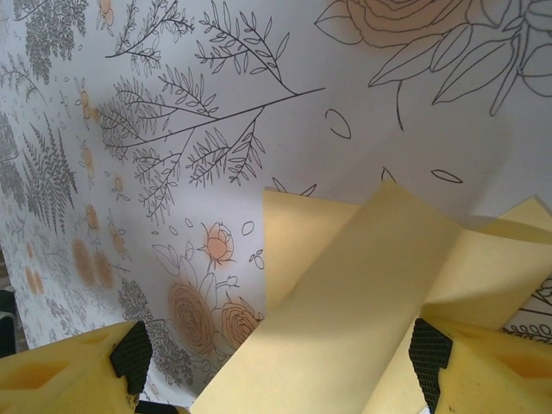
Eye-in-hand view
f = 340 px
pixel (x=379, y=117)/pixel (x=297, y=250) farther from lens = pixel (x=297, y=250)
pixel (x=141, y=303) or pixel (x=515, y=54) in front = pixel (x=515, y=54)
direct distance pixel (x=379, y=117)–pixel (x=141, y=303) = 0.187 m
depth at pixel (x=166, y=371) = 0.209 m
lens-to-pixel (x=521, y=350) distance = 0.070 m
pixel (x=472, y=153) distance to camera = 0.076 m
